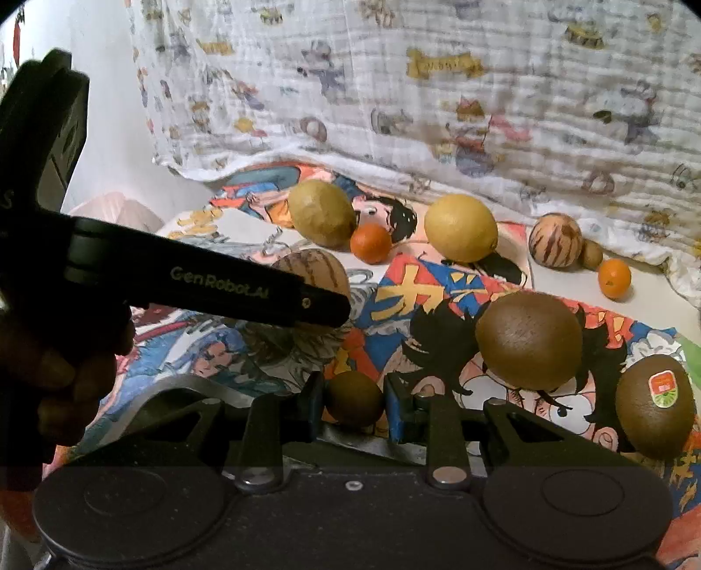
Q1. What depth would a depth sensor at the camera report for the spot at (418,365)?
a) 19.5 centimeters
b) 13.6 centimeters
A1. a)

Q2. What depth does the camera see the spot at (357,194) at?
a) 66.1 centimeters
b) 34.2 centimeters
A2. b)

Q3. What is the distance between the camera and the spot at (123,186)?
a) 42.6 centimeters
b) 200.3 centimeters
c) 119.6 centimeters
d) 71.4 centimeters
A3. d)

Q4. Determine the distance from the spot at (385,128) to the spot at (102,236).
a) 12.0 centimeters
b) 18.7 centimeters
c) 7.8 centimeters
d) 29.0 centimeters
A4. d)

Q5. How much further from the lens than the spot at (102,236) is the spot at (173,312)?
a) 15.1 centimeters
b) 32.9 centimeters
A5. a)

Q6. What's the z-distance of the spot at (385,128) from the camera?
a) 29.5 centimeters
b) 15.7 centimeters
A6. a)

Q7. Where along the depth axis is the spot at (375,317), counting from the camera?
a) 22.4 centimeters
b) 14.8 centimeters
A7. a)

